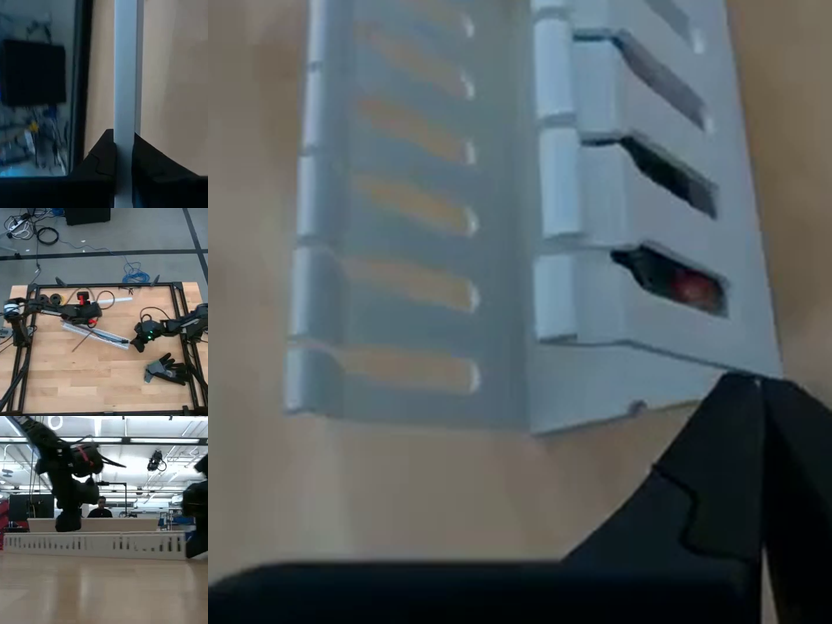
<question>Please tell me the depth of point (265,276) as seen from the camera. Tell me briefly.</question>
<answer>Close to 227 millimetres.</answer>
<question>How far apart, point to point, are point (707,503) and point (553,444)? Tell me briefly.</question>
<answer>Just about 75 millimetres.</answer>
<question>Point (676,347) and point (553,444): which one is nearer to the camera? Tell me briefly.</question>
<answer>Going with point (676,347).</answer>
